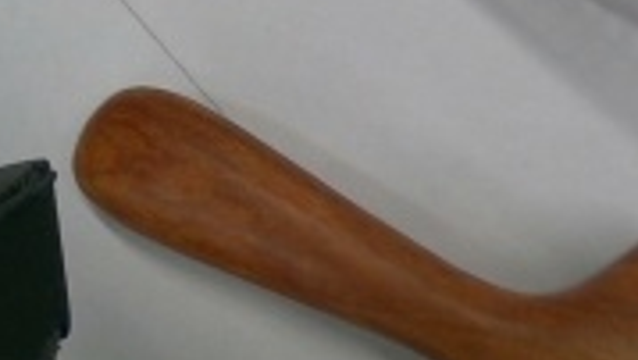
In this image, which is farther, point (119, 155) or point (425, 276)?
point (119, 155)

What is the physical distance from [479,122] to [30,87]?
10.6cm

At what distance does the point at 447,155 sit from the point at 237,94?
51 millimetres

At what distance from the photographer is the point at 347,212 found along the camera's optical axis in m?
0.151

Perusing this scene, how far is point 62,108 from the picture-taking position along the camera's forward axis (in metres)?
0.185

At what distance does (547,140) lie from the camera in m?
0.171

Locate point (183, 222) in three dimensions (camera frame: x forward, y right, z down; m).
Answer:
(0.159, -0.027, 0.008)

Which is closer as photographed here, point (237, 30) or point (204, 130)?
point (204, 130)

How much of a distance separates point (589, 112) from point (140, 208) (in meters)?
0.100

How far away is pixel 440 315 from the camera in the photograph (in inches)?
5.46

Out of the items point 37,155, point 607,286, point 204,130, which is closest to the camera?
point 607,286

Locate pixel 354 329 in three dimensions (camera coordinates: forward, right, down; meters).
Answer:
(0.166, 0.008, 0.032)

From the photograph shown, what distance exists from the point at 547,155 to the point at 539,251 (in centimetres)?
2.2

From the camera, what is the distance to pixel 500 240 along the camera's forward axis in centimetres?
16.7

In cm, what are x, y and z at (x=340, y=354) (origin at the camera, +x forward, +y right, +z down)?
(16.6, 0.5, 3.7)

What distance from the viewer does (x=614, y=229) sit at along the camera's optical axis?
0.542ft

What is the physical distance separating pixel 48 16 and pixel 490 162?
0.112 meters

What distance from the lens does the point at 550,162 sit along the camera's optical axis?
170mm

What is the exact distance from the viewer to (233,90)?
182mm

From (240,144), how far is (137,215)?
2.6cm

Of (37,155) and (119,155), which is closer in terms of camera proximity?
(119,155)

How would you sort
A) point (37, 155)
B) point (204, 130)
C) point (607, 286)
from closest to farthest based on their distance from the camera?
point (607, 286) < point (204, 130) < point (37, 155)

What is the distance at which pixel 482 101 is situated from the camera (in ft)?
0.573
